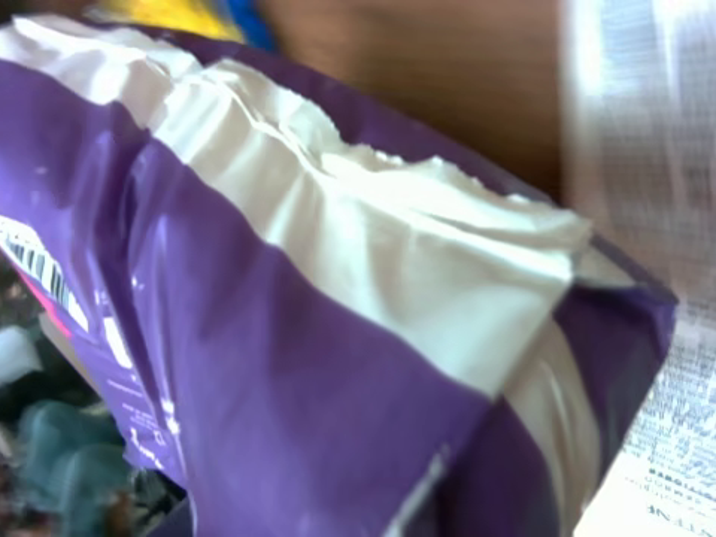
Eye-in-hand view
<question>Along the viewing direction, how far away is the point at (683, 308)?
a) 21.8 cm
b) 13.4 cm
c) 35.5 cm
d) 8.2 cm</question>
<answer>b</answer>
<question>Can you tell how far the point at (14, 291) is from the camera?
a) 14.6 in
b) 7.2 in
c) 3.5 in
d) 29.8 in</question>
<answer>a</answer>
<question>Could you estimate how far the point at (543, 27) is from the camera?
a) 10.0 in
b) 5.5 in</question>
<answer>b</answer>
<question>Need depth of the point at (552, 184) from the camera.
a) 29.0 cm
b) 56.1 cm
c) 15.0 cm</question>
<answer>c</answer>
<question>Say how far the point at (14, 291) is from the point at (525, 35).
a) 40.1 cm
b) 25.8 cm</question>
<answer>a</answer>
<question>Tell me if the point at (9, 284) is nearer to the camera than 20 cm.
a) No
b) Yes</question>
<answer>a</answer>
